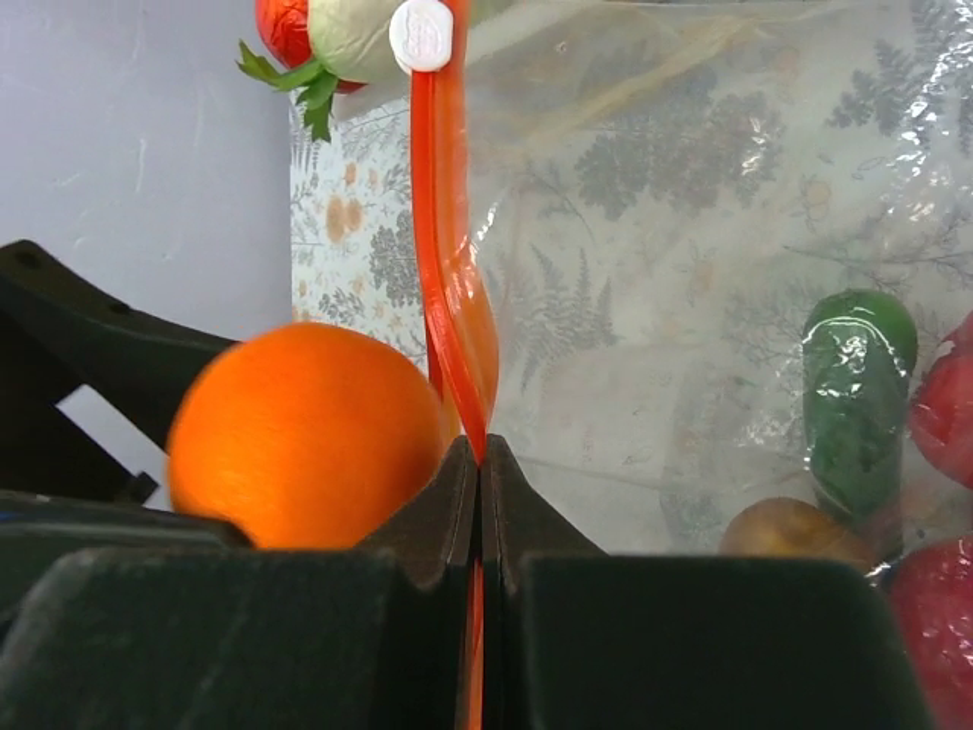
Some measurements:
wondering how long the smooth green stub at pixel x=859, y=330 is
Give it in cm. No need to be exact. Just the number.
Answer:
9
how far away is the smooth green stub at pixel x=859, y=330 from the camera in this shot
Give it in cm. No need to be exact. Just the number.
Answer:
23
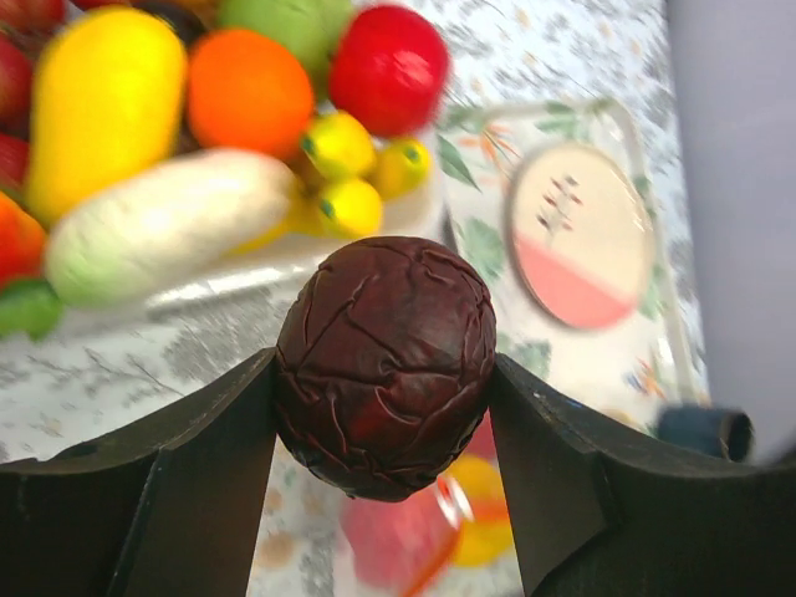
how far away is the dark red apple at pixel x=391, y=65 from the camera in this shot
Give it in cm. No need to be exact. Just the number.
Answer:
28
